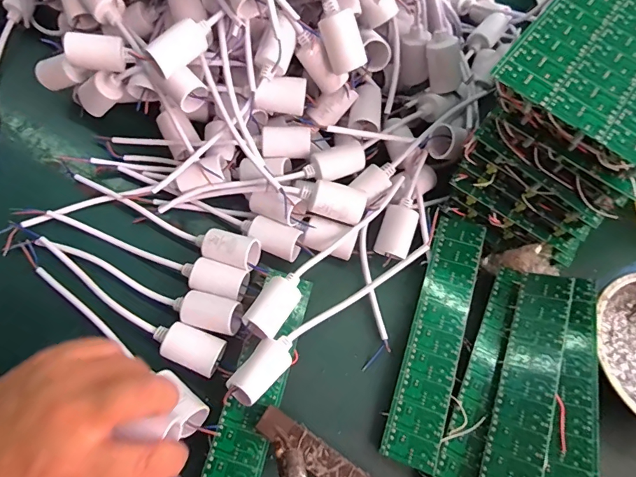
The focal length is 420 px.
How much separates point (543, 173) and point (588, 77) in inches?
3.08

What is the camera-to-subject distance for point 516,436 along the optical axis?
0.302 meters

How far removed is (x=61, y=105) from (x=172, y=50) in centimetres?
18.6

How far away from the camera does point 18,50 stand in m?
0.438

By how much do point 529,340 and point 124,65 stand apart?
15.84 inches

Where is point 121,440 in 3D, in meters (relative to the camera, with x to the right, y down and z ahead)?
(-0.104, 0.107, 0.215)

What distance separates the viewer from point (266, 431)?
28.6cm

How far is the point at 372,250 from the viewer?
14.89 inches

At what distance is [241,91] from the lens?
36.2 cm

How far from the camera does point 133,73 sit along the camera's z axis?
361 millimetres

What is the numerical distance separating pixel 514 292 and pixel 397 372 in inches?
4.78

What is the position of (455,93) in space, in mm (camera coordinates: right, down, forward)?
(129, -138, 409)

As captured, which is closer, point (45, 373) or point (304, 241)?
point (45, 373)

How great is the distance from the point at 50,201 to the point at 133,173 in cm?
7.7

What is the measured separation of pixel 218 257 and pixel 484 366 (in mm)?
228

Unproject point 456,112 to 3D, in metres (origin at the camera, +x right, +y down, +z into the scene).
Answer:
(0.134, -0.123, 0.422)

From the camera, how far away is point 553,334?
32.8 cm

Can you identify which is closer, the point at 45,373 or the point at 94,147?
the point at 45,373

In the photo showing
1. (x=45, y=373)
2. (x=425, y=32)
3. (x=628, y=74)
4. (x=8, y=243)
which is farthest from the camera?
(x=425, y=32)

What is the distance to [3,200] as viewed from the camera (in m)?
0.363

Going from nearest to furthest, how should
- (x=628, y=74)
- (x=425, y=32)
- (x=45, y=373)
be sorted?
(x=45, y=373) → (x=628, y=74) → (x=425, y=32)

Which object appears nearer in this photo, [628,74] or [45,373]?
[45,373]

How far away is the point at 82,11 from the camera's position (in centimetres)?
35.8
